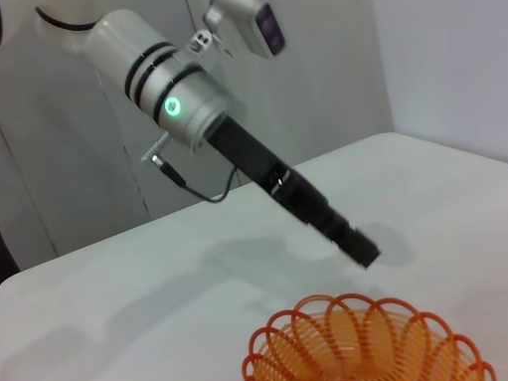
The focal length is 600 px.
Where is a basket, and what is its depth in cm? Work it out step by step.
Location: (376, 372)
Edges: (243, 368), (491, 368)
Apparent span = 491 - 243 = 248 px
Actual span ≈ 16.6 cm
Depth = focal length · actual span / apparent span = 600 · 16.6 / 248 = 40.2 cm
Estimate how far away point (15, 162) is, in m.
2.077
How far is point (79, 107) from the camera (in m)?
2.045
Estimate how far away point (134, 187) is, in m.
2.188
